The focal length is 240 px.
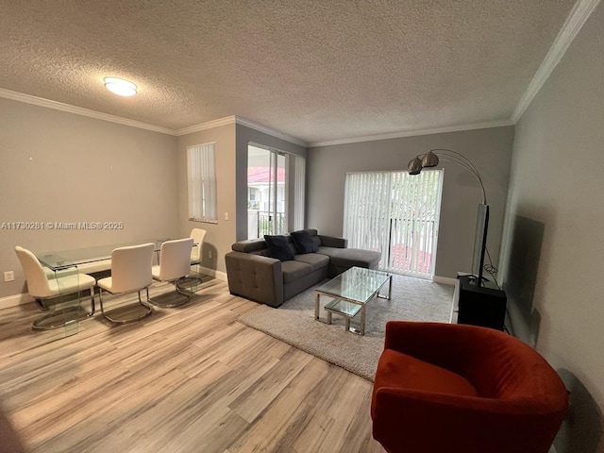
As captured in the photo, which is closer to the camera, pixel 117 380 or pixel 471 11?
pixel 471 11

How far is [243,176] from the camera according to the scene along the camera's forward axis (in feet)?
13.1

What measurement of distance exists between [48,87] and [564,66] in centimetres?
489

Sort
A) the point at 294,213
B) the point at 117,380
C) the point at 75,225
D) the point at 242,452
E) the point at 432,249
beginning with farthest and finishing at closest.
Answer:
the point at 294,213, the point at 432,249, the point at 75,225, the point at 117,380, the point at 242,452

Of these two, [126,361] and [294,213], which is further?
[294,213]

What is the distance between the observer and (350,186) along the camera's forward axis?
16.8 ft

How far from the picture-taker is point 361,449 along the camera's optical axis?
4.61 feet

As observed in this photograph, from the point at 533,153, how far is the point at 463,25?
1.55 meters

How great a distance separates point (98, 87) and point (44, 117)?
111 centimetres

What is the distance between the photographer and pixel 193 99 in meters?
3.06

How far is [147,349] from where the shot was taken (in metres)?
2.26

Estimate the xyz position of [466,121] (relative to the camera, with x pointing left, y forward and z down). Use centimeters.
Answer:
(-252, 374, -161)

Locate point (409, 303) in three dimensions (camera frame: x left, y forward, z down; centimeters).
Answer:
(-149, 339, 107)

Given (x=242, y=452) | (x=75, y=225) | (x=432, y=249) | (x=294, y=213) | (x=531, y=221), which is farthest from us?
(x=294, y=213)

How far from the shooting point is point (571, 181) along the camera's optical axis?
60.1 inches

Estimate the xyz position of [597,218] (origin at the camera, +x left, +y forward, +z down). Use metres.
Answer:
(-1.47, 1.22, -0.04)

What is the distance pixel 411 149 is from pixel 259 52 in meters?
3.30

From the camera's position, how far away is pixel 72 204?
3.48 metres

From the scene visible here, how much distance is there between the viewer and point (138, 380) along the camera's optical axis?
1884 millimetres

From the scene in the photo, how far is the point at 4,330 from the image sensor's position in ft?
8.22

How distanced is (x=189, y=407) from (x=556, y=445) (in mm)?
2173

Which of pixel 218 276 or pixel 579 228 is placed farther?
pixel 218 276

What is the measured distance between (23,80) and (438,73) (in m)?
4.25
